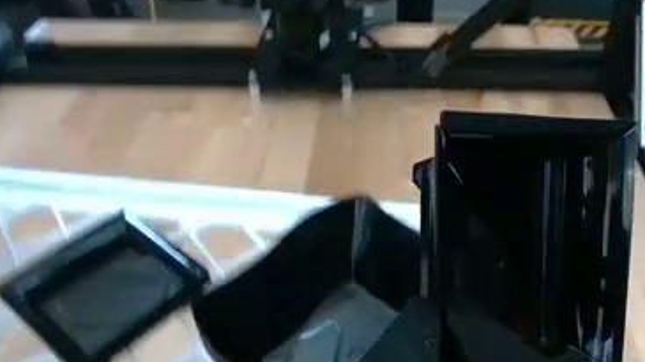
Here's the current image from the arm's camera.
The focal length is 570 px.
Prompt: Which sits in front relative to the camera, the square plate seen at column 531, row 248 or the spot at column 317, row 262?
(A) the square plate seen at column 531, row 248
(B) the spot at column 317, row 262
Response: A

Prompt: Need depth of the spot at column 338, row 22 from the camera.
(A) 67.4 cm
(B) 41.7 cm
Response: A

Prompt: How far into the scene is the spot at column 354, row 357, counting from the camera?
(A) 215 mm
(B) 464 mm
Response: A

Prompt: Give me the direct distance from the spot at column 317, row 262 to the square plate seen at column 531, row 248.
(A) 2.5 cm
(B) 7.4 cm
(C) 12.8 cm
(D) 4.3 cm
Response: C

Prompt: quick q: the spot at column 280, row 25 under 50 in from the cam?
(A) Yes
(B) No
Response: A

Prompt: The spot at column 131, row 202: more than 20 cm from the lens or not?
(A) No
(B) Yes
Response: B

